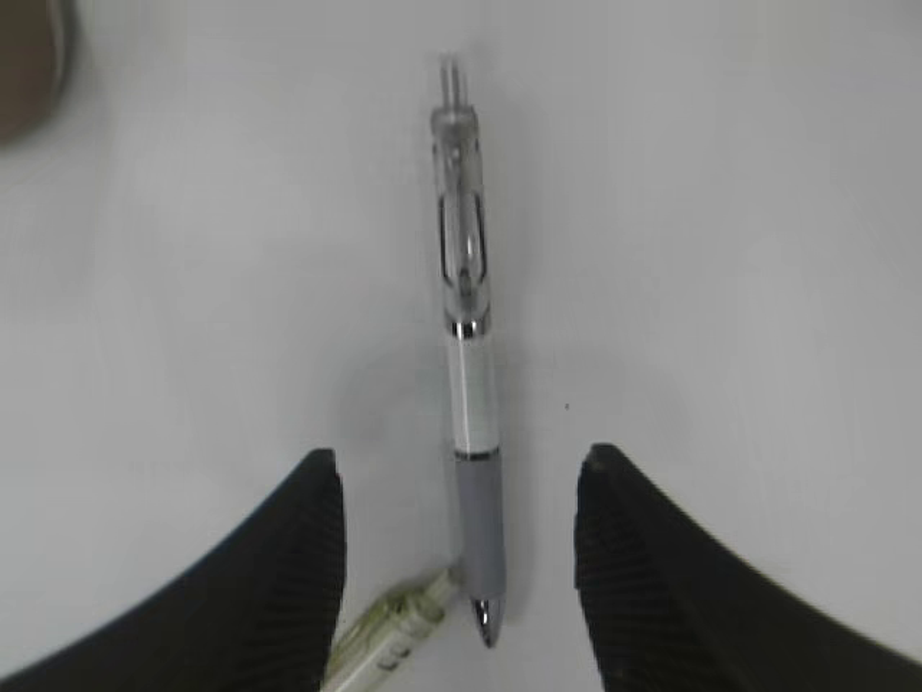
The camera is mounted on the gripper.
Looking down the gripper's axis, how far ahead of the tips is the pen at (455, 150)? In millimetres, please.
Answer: 68 millimetres.
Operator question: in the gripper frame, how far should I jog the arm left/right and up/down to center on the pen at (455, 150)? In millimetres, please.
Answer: Right by 1 millimetre, up by 40 millimetres.
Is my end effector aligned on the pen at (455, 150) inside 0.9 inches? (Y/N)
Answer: N.
